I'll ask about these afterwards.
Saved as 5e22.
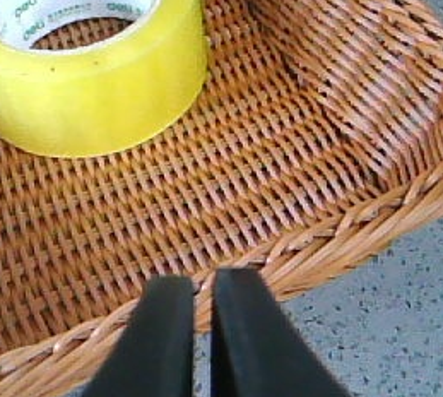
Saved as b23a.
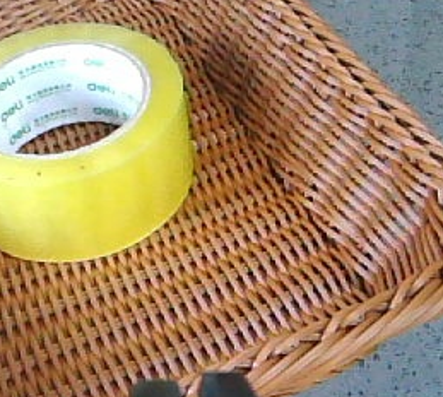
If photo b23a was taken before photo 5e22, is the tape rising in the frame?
yes
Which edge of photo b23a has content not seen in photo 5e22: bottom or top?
top
